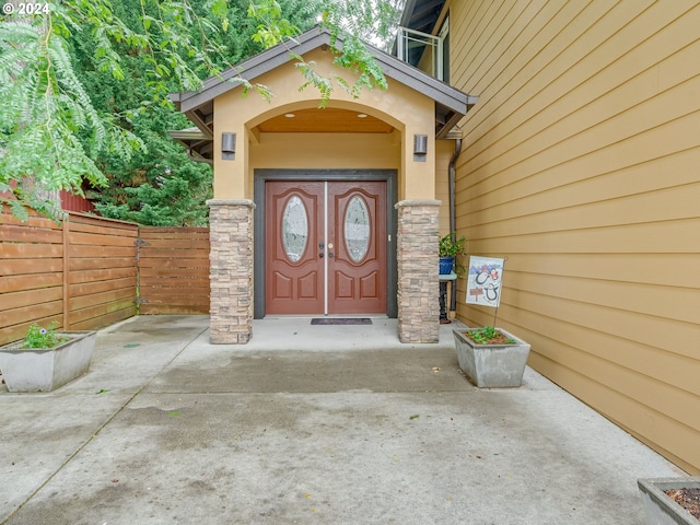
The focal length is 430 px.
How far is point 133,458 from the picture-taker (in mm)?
2191

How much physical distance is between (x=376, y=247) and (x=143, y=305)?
379cm

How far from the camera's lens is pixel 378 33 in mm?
4301

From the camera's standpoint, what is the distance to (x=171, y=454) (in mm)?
2238

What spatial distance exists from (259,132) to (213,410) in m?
4.44

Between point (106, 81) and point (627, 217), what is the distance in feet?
32.5

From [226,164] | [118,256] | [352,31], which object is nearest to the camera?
[352,31]

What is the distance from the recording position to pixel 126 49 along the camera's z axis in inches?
369

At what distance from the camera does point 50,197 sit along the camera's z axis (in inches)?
223

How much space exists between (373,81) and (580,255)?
9.04ft

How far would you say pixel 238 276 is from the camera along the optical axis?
4.56 metres

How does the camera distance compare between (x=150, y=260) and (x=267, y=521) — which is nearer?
(x=267, y=521)

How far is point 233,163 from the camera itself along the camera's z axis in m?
4.61

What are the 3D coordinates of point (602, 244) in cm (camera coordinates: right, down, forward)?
(164, -12, 279)

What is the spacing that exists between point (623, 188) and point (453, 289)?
12.4 feet

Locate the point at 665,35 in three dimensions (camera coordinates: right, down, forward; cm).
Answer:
(166, -119, 224)

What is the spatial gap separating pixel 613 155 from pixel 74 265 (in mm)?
5425

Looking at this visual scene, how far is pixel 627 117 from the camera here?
2.54m

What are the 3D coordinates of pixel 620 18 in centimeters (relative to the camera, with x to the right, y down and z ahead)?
(165, -149, 261)

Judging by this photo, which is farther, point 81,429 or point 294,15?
point 294,15

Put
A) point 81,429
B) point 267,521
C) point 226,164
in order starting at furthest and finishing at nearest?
1. point 226,164
2. point 81,429
3. point 267,521

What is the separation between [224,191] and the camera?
4.58m
